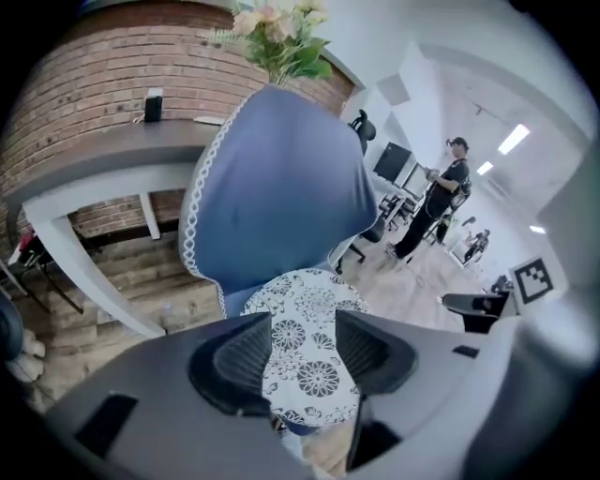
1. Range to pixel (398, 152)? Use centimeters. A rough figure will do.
About 141 centimeters.
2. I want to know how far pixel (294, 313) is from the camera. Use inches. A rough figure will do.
About 13 inches.
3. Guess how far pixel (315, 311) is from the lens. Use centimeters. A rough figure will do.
About 35 centimeters.
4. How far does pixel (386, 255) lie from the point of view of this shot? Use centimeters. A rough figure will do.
About 172 centimeters.
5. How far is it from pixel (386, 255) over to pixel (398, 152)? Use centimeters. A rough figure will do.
About 136 centimeters.
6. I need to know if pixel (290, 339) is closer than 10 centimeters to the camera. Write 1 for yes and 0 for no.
0
